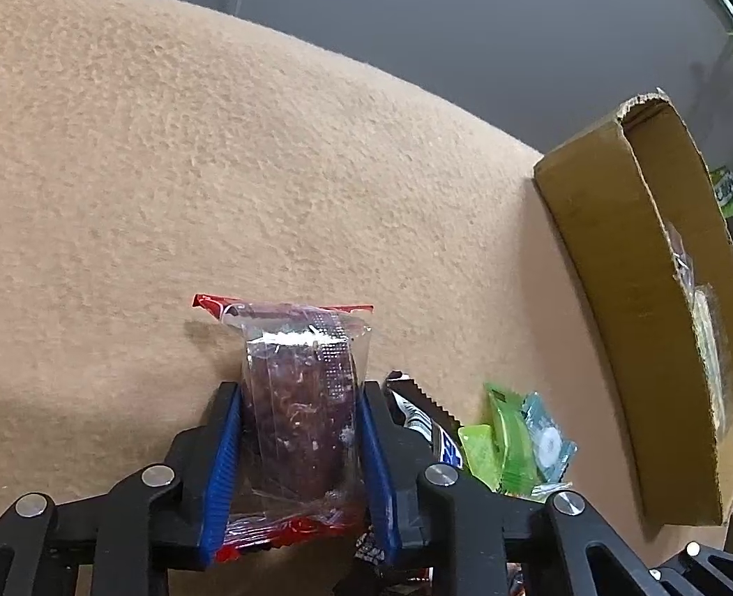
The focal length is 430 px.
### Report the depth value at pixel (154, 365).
110 millimetres.

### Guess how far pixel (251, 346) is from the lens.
103 millimetres.

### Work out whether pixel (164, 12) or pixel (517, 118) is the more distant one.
Pixel (517, 118).

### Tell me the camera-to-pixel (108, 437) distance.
99 millimetres.

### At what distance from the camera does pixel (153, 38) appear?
127 millimetres.

